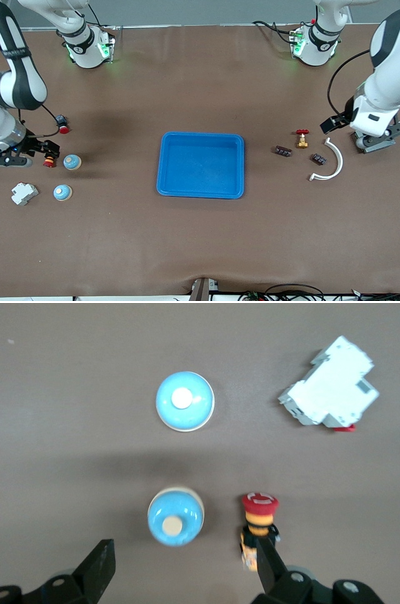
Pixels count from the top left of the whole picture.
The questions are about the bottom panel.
Before grasping the red-capped emergency button at (259,520), should you move the gripper right?
1. Yes 2. No
=> 1. Yes
What is the remaining forward travel for the fingers to reach the red-capped emergency button at (259,520)?
1. 4.7 inches 2. 3.3 inches
=> 2. 3.3 inches
